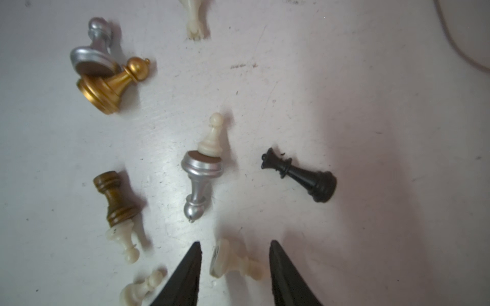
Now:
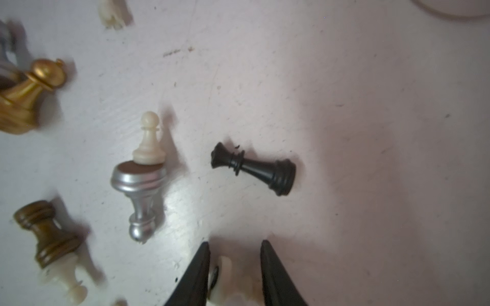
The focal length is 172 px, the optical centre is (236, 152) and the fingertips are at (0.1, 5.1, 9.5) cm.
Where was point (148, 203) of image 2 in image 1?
[204, 188]
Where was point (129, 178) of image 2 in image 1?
[196, 163]
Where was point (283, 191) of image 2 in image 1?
[322, 199]
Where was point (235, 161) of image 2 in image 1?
[283, 166]
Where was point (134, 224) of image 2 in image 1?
[190, 203]
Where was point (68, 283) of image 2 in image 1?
[126, 244]
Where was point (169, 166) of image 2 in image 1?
[224, 161]
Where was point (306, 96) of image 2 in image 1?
[350, 120]
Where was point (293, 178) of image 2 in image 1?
[333, 189]
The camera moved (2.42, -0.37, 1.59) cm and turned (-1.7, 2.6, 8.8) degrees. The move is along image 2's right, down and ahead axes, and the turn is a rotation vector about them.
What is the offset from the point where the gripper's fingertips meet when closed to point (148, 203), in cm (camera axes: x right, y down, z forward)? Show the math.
Same point in image 1: (204, 188)
Lens distortion: small
With the camera's turn undone = (204, 188) rotated by (1.7, -2.6, -8.8) degrees = (202, 188)
Parallax in x = 202 - 148 = 54 px
Pixels from centre = 202 - 236 = -34 px
Depth = (focal length * move right - pixels from centre * move ahead) / parallax = (172 * 2.42 - (-34) * 1.59) / 54 = (416.24 - (-54.06)) / 54 = 470.3 / 54 = 8.7 cm
Right of the camera ~ -4.5 cm
Down from the camera ~ 2.4 cm
Offset = (right, down, depth) - fingertips = (-4.5, 2.4, 8.7) - (0.1, 5.1, 9.5) = (-4.6, -2.7, -0.8) cm
Would the fingertips close on that exact spot? no
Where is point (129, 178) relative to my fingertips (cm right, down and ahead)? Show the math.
Same point in image 1: (196, 163)
Lens distortion: small
With the camera's turn undone = (196, 163) rotated by (1.7, -2.6, -8.8) degrees = (190, 165)
Parallax in x = 190 - 129 = 61 px
Pixels from centre = 190 - 236 = -46 px
Depth = (focal length * move right - pixels from centre * move ahead) / parallax = (172 * 2.42 - (-46) * 1.59) / 61 = (416.24 - (-73.14)) / 61 = 489.38 / 61 = 8.0 cm
Right of the camera = (x - centre x) * depth / focal length = (129 - 236) * 8.0 / 172 = -5.0 cm
Down from the camera = (y - centre y) * depth / focal length = (178 - 152) * 8.0 / 172 = 1.2 cm
Offset = (right, down, depth) - fingertips = (-5.0, 1.2, 8.0) - (0.1, 5.1, 9.5) = (-5.1, -3.9, -1.5) cm
Would the fingertips close on that exact spot? no
